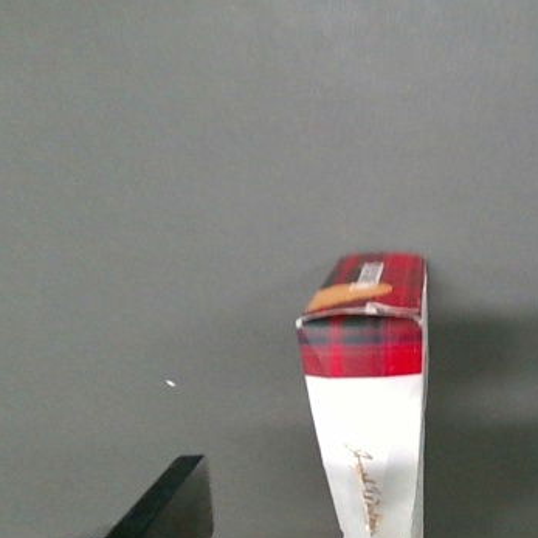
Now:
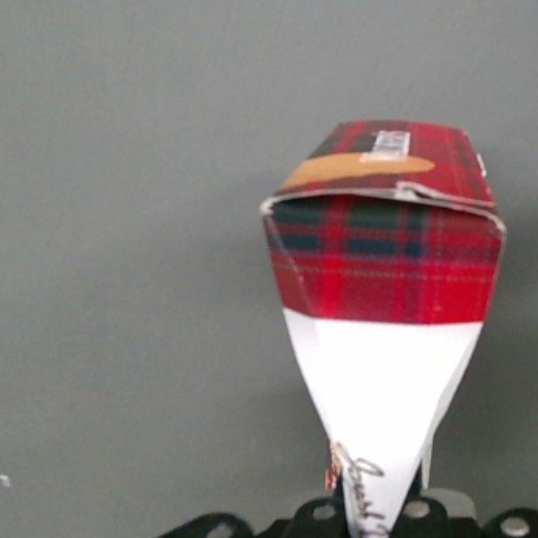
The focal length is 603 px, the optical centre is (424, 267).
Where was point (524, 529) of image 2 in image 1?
on the gripper
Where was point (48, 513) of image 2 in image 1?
[200, 425]
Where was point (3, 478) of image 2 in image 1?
[172, 385]
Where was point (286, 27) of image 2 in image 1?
[490, 21]
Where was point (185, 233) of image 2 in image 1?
[373, 185]
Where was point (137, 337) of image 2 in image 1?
[313, 272]
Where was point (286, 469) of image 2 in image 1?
hidden
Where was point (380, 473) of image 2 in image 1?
moved
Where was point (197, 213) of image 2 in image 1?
[387, 169]
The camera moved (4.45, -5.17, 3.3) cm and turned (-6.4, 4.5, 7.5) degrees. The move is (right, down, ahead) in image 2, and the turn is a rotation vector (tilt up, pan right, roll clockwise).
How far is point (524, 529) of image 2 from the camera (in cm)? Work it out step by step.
In image 1: it moves with the camera, so can't triangulate
Estimated depth ≈ 10.7 cm
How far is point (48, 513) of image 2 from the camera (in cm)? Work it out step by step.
In image 1: (200, 425)
Lens distortion: small
Without the rotation = (200, 425) rotated by (6.4, -4.5, -7.5) degrees = (170, 390)
Parallax in y = 390 - 513 = -123 px
Pixels from centre = 390 - 267 = 123 px
Depth = (focal length * move down - pixels from centre * move ahead) / parallax = (603 * (-5.17) - 123 * 3.3) / (-123) = (-3117.51 - 405.9) / (-123) = -3523.41 / (-123) = 28.6 cm
